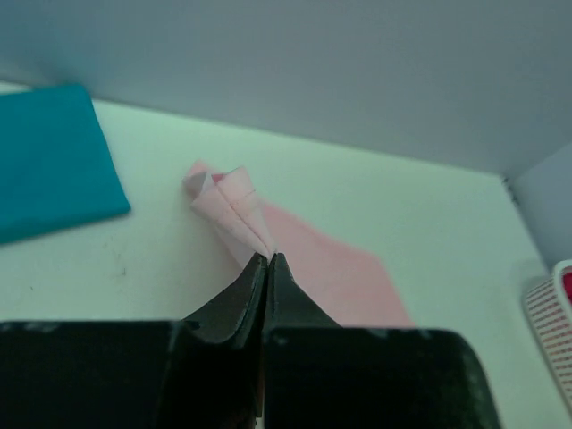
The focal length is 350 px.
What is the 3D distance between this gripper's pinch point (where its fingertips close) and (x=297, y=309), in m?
0.065

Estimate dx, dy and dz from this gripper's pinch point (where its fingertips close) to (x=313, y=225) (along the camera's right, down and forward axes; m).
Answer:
(0.052, -0.006, 0.417)

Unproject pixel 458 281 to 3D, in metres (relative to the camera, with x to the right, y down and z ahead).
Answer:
(0.309, 0.113, 0.621)

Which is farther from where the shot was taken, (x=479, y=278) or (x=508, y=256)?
(x=508, y=256)

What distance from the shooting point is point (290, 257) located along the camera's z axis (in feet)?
1.712

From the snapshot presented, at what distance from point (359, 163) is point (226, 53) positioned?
1.056 feet

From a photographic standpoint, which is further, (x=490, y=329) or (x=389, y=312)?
(x=490, y=329)

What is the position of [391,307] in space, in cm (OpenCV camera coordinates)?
(16.6, 13.8, 54.2)

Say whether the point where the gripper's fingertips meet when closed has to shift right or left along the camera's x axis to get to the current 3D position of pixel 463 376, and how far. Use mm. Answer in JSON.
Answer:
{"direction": "right", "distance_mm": 20}

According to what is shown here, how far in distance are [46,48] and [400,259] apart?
0.608 meters

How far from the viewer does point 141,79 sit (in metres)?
0.519

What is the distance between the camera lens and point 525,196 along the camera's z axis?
0.846 meters

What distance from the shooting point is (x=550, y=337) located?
59.5cm

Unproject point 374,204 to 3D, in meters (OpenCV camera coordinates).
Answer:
(0.165, -0.026, 0.641)

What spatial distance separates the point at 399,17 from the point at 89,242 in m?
0.495

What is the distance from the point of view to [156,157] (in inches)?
20.63

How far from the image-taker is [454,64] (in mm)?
544

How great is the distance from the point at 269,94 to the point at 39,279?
0.409 m

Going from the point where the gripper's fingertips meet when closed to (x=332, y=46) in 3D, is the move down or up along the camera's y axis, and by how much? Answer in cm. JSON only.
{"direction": "up", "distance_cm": 26.1}

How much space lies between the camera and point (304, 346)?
3.2 cm

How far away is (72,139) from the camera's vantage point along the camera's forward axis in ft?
1.503

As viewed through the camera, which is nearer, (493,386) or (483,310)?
(493,386)

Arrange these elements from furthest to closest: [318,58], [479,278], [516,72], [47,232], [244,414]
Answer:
1. [479,278]
2. [516,72]
3. [318,58]
4. [47,232]
5. [244,414]

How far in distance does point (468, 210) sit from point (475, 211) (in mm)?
21

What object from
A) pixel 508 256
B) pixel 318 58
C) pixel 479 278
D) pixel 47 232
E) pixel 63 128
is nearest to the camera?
pixel 47 232

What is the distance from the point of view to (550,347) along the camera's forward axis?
1.953 feet

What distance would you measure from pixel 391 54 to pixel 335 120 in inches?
5.93
